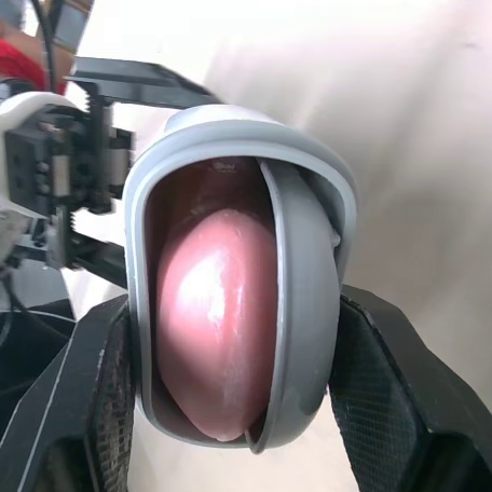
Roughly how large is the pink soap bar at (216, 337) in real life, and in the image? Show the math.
Actual size ≈ 3.8 cm
Edges: (216, 210), (216, 438)
Apparent size = 438 - 210 = 228 px
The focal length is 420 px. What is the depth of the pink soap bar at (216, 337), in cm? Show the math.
Distance from the camera = focal length · actual size / apparent size = 420 · 3.8 / 228 = 7.0 cm
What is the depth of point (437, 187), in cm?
12.3
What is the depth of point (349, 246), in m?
0.073
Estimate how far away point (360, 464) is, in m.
0.070
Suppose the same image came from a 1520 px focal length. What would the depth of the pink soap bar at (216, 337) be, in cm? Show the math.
Distance from the camera = focal length · actual size / apparent size = 1520 · 3.8 / 228 = 25.3 cm
